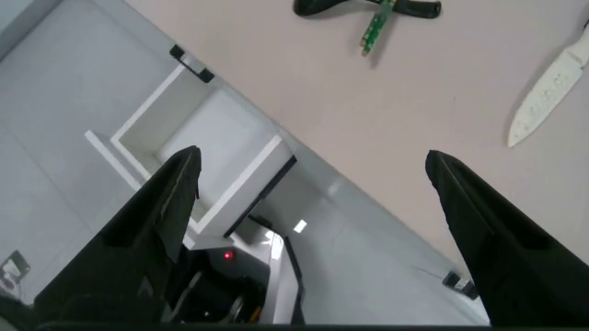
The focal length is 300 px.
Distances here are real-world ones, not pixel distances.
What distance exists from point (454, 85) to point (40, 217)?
1676 millimetres

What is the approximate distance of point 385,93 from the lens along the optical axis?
0.366 m

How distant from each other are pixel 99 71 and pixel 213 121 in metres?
0.961

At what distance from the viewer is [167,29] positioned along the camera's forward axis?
0.419 metres

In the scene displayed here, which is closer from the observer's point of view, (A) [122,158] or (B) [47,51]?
(A) [122,158]

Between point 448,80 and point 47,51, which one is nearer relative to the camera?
point 448,80

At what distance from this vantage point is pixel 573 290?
0.064 m

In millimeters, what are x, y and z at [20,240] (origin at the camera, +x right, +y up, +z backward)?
(-1209, -340, -1339)

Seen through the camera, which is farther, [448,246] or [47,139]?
[47,139]

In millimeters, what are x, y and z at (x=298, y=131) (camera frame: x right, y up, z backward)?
(8, 39, -362)

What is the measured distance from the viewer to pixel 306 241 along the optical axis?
111.2cm

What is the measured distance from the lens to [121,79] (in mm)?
1395

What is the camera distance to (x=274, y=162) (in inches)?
28.00

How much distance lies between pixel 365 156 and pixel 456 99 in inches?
5.17

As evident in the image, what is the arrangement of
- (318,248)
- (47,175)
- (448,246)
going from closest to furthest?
(448,246) → (318,248) → (47,175)

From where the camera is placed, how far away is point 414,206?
0.327 metres

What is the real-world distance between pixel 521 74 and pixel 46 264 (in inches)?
68.01

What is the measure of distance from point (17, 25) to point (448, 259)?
2.093m

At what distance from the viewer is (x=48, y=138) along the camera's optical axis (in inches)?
55.18

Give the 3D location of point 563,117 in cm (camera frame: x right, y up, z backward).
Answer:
(31.2, 5.4, -34.1)

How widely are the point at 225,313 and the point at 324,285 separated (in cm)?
35.6

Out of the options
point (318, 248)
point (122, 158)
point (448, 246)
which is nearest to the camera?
point (448, 246)

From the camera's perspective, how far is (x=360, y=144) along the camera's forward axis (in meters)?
0.351
